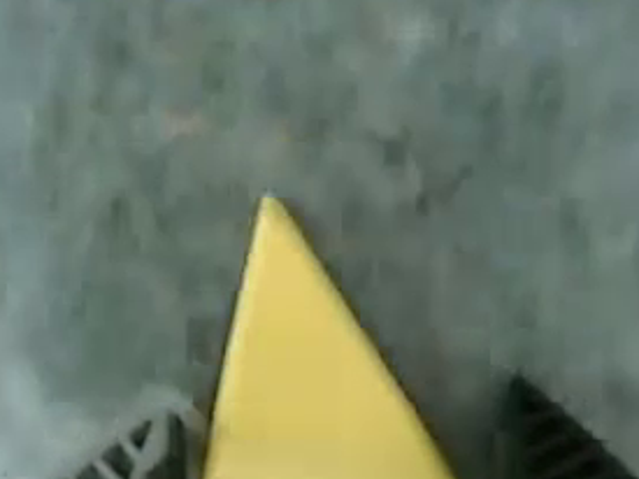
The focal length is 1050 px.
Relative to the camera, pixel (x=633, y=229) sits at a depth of twelve centimetres.
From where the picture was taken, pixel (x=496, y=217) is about twelve centimetres away.
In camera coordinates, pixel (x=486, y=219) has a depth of twelve centimetres.
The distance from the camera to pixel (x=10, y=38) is eleven centimetres.
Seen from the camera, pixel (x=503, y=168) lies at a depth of twelve centimetres.
